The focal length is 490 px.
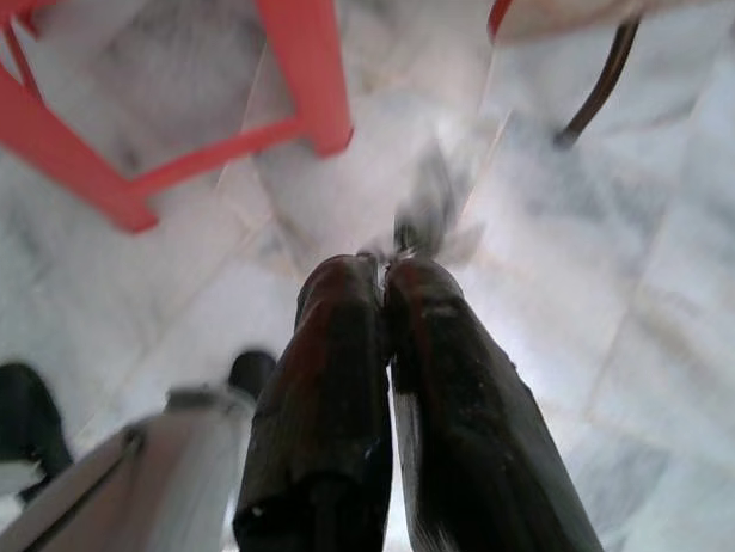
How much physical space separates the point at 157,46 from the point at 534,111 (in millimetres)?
527

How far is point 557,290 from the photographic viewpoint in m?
0.67

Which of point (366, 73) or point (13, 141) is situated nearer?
point (13, 141)

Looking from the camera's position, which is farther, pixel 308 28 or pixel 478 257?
pixel 478 257

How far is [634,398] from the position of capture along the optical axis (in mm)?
676

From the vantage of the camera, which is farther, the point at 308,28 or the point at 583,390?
the point at 583,390

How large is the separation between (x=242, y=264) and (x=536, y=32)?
0.43 metres

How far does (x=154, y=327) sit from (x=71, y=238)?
16.2 centimetres

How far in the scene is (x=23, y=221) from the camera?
0.62 m

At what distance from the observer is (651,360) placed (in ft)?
2.23

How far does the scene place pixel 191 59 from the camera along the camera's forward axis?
2.085 ft

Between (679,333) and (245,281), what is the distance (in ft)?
2.00

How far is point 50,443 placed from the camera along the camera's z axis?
0.59 metres

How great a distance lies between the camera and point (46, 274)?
2.036 ft

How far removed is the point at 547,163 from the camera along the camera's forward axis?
26.52 inches

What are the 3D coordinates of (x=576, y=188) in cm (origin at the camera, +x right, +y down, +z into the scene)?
(29.2, -12.4, 67.6)

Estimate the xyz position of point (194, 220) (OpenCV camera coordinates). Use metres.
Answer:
(-0.232, -0.075, 0.633)

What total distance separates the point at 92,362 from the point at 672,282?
0.80 metres

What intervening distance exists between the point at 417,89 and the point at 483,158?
0.13 meters

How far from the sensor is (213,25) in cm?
63.8

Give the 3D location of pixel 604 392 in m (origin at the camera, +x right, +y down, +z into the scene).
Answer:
(0.327, 0.161, 0.673)
